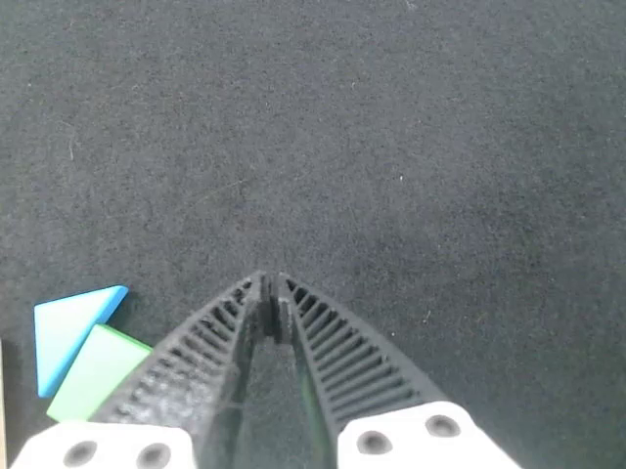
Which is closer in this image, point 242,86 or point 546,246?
point 546,246

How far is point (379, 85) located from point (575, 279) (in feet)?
0.354

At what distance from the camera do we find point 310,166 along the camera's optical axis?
7.22 inches

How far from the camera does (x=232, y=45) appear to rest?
0.201 m

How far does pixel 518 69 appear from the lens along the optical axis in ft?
0.609

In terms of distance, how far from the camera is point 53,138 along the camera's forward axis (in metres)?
0.197

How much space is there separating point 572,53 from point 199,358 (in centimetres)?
19.0

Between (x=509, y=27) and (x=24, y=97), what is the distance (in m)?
0.217

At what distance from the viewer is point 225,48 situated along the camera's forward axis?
201 mm

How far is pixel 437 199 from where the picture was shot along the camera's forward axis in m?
0.175

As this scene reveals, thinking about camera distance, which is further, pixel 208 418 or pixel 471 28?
pixel 471 28

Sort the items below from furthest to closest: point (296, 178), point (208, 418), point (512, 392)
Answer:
point (296, 178)
point (512, 392)
point (208, 418)

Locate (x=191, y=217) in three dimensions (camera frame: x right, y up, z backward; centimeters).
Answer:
(-4.8, 0.4, -18.3)

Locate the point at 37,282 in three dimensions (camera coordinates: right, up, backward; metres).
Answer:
(-0.110, -0.022, -0.182)

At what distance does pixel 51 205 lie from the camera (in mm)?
190

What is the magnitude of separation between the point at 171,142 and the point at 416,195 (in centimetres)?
10.6

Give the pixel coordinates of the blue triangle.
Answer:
(69, 322)

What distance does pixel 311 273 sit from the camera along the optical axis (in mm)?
172
